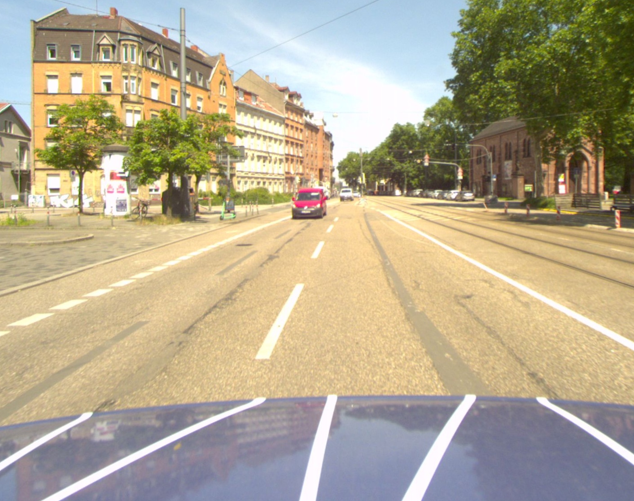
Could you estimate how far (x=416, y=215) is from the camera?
81.6 ft

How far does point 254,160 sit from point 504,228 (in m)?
51.9

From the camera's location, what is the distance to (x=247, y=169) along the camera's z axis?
2432 inches

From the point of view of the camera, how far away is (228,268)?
9364mm

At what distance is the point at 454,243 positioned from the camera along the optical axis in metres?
12.2

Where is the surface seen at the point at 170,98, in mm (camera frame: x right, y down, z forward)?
(-16817, -17691, 45907)

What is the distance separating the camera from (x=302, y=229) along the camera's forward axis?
1788 cm

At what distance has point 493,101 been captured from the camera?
100 ft

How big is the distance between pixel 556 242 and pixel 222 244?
1039 cm

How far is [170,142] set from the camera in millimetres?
20378

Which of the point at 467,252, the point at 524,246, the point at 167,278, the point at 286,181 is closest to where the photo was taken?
the point at 167,278

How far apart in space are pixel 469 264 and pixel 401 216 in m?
15.1

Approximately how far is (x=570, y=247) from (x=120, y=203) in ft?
70.3

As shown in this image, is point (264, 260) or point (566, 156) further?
point (566, 156)

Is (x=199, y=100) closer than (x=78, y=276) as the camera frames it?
No

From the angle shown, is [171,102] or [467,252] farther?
[171,102]

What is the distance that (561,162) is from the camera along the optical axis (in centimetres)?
4773

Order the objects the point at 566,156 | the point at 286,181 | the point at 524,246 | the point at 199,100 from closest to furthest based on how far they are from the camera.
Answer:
the point at 524,246, the point at 566,156, the point at 199,100, the point at 286,181

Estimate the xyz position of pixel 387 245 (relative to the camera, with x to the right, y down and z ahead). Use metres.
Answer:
(2.10, -0.19, 12.00)

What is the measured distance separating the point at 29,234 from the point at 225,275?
13.6m

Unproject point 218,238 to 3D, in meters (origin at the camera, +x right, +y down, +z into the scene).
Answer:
(-3.66, -0.54, 15.67)

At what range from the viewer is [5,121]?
44.4 m

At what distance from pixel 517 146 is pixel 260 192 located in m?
34.7
